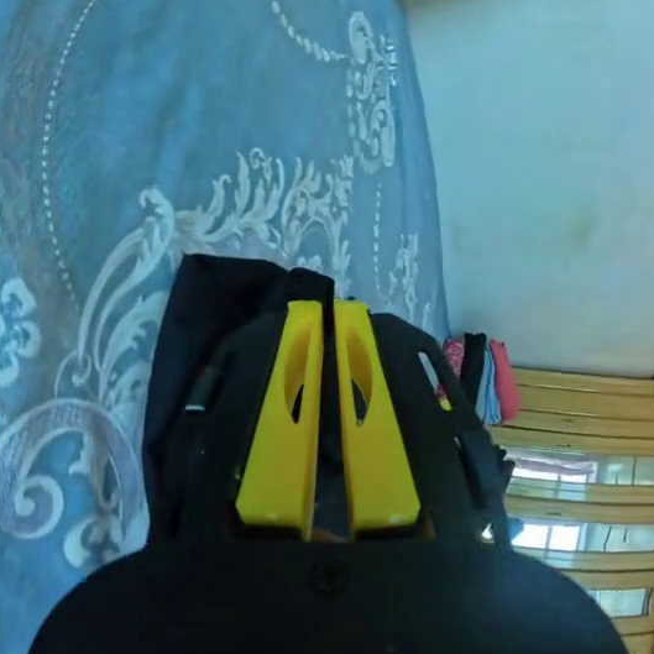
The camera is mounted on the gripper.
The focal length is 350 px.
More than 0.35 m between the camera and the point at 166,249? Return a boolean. false
